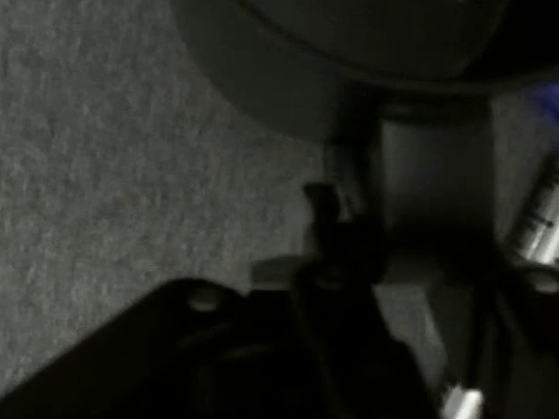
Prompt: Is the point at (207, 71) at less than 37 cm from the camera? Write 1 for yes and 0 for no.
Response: 1

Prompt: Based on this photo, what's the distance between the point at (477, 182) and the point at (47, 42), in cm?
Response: 12.8 cm

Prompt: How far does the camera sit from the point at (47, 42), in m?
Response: 0.225 m

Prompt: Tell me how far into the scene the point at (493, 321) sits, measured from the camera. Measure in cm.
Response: 13.7 cm

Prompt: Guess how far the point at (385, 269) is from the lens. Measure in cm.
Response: 14.8 cm

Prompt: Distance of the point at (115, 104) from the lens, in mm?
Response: 232 mm

